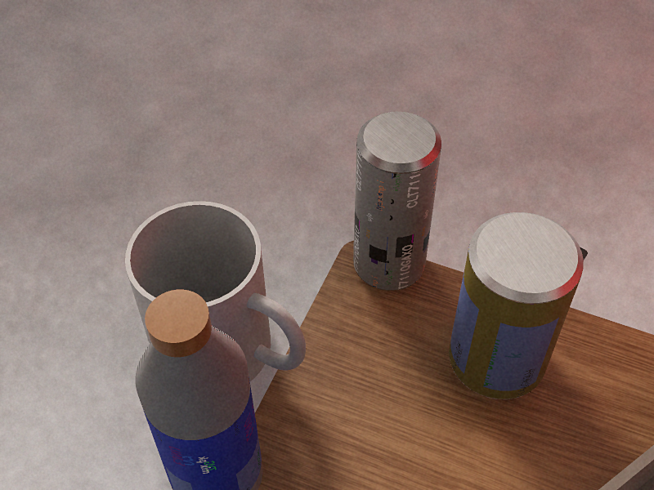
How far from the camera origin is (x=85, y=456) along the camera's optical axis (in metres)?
0.572

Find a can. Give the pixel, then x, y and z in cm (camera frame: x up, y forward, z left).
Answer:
(394, 198), at (2.9, 56.3, -4.2)

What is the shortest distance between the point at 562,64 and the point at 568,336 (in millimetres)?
287

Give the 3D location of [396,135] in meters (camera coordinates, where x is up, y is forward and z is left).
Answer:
(0.069, 0.558, -0.044)

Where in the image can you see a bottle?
[198, 398]

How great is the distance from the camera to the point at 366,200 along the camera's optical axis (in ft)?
1.897

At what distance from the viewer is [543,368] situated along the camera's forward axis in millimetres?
576

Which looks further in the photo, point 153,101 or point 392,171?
point 153,101

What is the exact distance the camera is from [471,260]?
517mm

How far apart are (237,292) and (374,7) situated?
425 millimetres

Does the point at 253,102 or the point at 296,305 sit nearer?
the point at 296,305

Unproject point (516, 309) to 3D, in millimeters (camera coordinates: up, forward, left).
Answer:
(-36, 506, -107)

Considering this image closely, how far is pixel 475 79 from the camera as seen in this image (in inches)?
30.94

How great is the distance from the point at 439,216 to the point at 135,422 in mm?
275

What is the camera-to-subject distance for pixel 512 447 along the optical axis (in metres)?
0.573

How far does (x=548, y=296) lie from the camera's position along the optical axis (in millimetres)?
500

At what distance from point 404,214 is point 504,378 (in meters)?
0.122

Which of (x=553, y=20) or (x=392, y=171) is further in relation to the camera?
(x=553, y=20)

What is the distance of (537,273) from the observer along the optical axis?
50.7 centimetres
